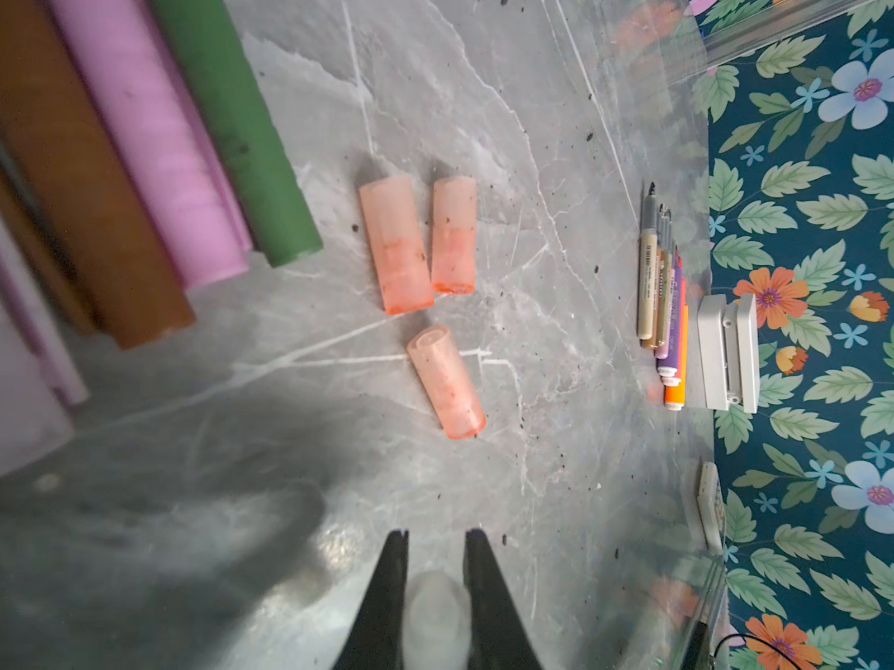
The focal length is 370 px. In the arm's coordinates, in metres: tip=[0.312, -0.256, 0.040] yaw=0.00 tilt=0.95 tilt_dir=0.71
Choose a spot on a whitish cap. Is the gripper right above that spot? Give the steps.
Whitish cap: at (436, 603)
Spot straight below the gripper: (368, 525)
Offset right in the picture ≈ -0.019 m (as if seen from straight overhead; perspective puts the point's pixel right of the landing spot)
Offset up in the picture ≈ 0.004 m
Picture right, in the arm's axes = (cos(yaw), sin(yaw)) = (cos(0.00), sin(0.00)) = (1.000, 0.000)
Picture up, in the arm's axes = (-sin(yaw), cos(yaw)) = (0.000, 1.000)
Move = offset right × picture right + offset up × picture up = -0.019 × (1.000, 0.000) + 0.004 × (0.000, 1.000) = (-0.019, 0.004) m
Target = tip + move = (0.312, -0.256) + (-0.019, 0.004) = (0.293, -0.252) m
Length of the move = √((-0.019)² + 0.004²) = 0.019 m
Lined up (within 0.02 m)? 0.019 < 0.02, so yes
